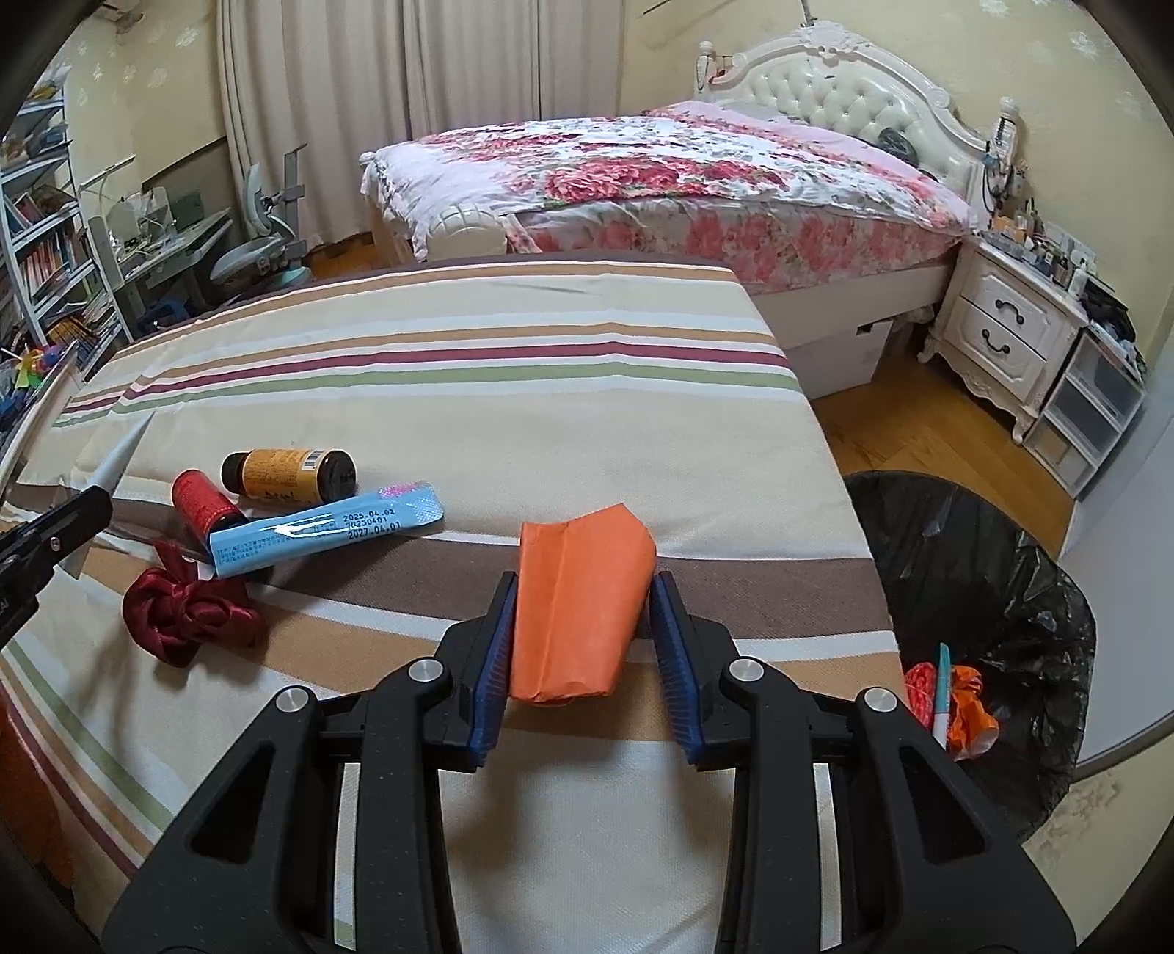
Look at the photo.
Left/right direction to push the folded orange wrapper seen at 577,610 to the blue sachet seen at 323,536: left.
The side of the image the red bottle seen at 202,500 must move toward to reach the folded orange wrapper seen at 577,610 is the right.
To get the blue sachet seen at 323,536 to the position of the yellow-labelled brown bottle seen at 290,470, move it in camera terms 2.6 cm to the left, 2.3 cm up and 1.5 cm forward.
